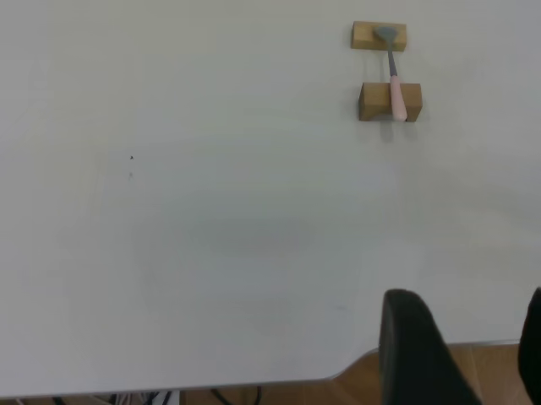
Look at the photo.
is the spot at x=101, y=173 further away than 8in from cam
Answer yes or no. Yes
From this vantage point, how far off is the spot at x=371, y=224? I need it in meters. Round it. Looks like 0.50m.
